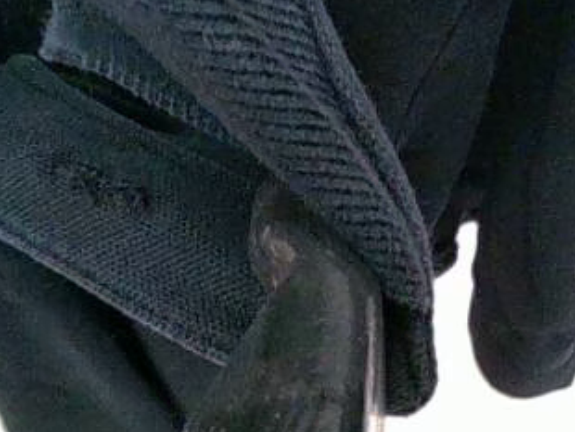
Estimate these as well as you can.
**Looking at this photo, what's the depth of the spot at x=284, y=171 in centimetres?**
about 8.4 cm

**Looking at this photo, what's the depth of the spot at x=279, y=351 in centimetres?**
about 6.5 cm

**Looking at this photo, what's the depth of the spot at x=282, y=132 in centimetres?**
about 8.2 cm

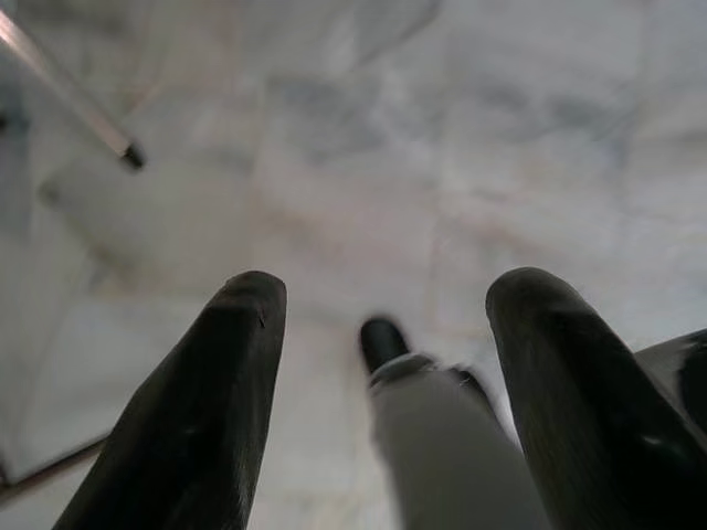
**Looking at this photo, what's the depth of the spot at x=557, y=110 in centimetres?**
about 65.5 cm

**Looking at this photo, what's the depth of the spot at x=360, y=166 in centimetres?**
about 64.6 cm

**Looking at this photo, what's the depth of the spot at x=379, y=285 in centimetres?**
about 64.7 cm

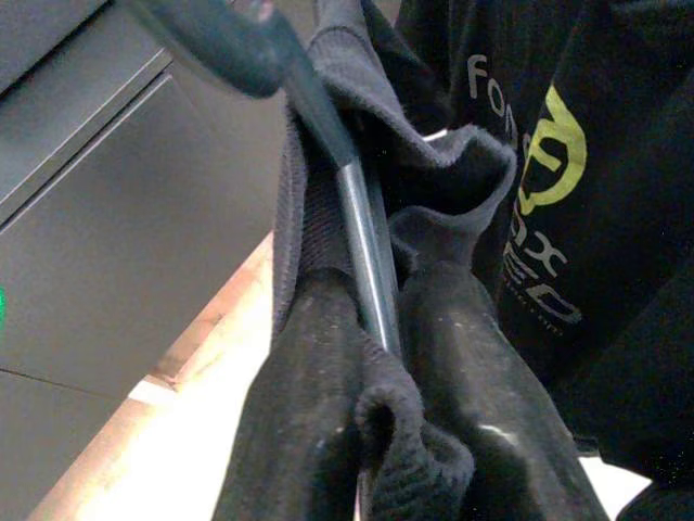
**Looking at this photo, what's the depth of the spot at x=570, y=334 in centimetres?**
about 26.7 cm

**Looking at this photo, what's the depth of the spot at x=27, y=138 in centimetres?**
about 45.4 cm

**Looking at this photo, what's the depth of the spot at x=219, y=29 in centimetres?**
about 6.5 cm

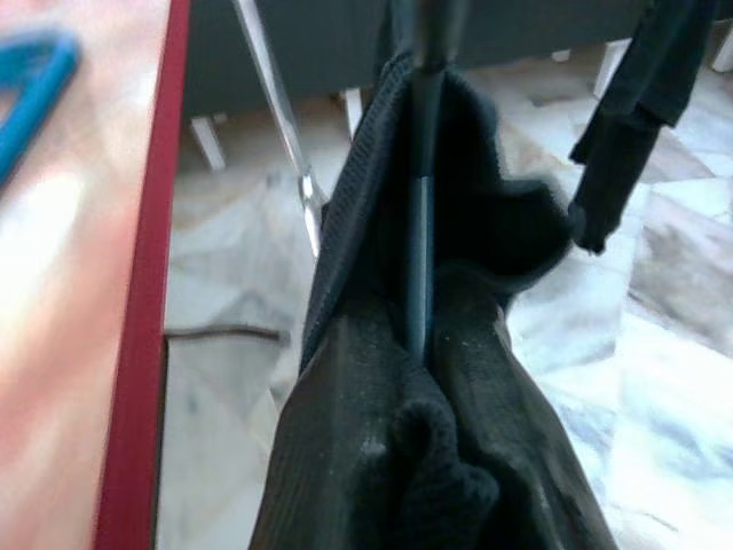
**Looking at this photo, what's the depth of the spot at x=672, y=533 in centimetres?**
about 67.7 cm

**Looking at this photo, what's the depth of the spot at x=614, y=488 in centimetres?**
about 71.8 cm

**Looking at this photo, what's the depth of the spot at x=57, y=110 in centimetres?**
about 23.4 cm

